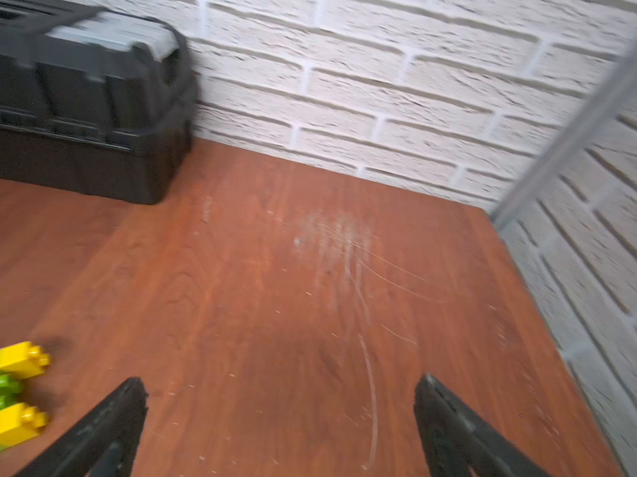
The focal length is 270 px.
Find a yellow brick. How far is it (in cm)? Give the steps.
Location: (24, 360)
Edges: (17, 344), (27, 378)
Size in pixels = √((27 − 17)² + (378 − 344)²) = 35 px
True size ≈ 3.1 cm
Distance = focal length × true size ÷ size in pixels = 270 × 3.1 ÷ 35 = 23.9 cm
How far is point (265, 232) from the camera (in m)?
0.409
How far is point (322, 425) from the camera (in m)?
0.250
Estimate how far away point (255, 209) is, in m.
0.443
